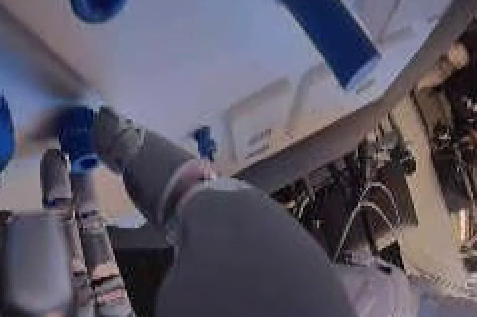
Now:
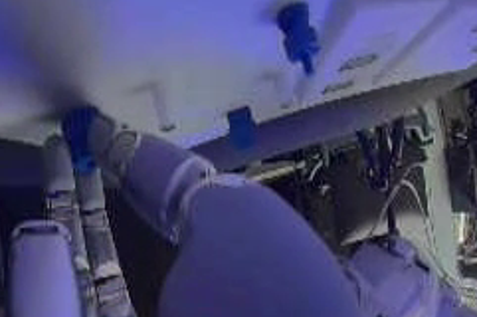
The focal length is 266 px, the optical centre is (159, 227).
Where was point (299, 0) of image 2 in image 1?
[201, 125]
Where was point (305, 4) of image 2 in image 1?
[206, 124]
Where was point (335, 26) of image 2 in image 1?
[228, 128]
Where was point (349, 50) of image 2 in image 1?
[247, 133]
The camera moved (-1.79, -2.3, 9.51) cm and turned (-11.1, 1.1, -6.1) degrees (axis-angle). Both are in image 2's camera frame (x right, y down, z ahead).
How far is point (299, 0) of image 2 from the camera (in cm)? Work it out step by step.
Match in image 1: (201, 125)
Lens distortion: too large to triangulate
Depth by eye: about 7.9 cm
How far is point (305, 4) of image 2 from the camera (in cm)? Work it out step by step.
Match in image 1: (206, 124)
Lens distortion: too large to triangulate
Depth by eye: about 8.2 cm
